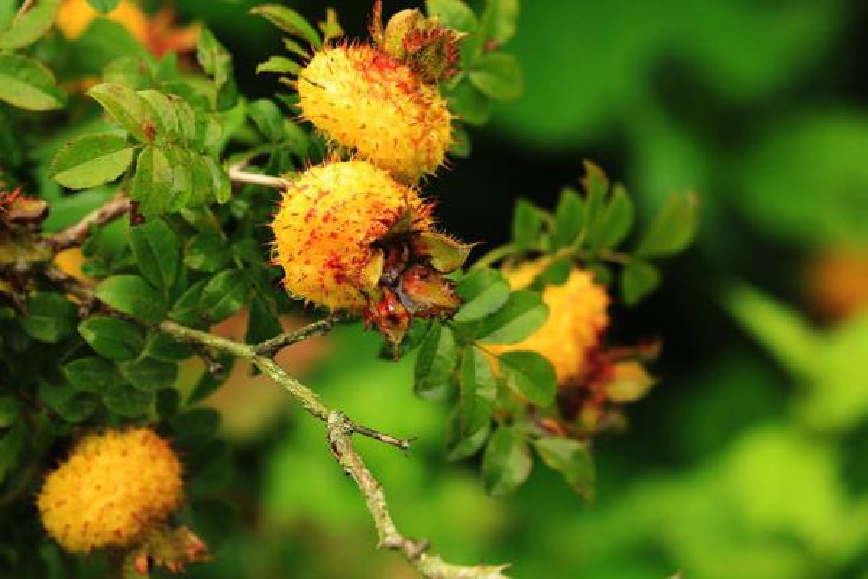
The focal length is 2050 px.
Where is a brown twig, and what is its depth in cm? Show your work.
Position in the image: (294, 337)
Opposite edges: (255, 352), (333, 322)
Size in the image = sqrt((333 - 255)**2 + (352 - 322)**2) = 84 px
Real size ~ 1.8 cm
Depth = focal length * real size / size in the image = 2050 * 1.8 / 84 = 43.9 cm
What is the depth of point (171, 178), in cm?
45.9
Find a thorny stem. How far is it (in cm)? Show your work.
Position in the image: (297, 390)
Opposite edges: (101, 207), (505, 576)
Size in the image = sqrt((505 - 101)**2 + (576 - 207)**2) = 547 px
Real size ~ 11.4 cm
Depth = focal length * real size / size in the image = 2050 * 11.4 / 547 = 42.7 cm
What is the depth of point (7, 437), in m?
0.486
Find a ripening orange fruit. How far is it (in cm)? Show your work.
Position in the image: (365, 246)
Opposite edges: (284, 194), (457, 306)
Size in the image = sqrt((457 - 284)**2 + (306 - 194)**2) = 206 px
Real size ~ 4.4 cm
Depth = focal length * real size / size in the image = 2050 * 4.4 / 206 = 43.8 cm
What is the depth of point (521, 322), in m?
0.500
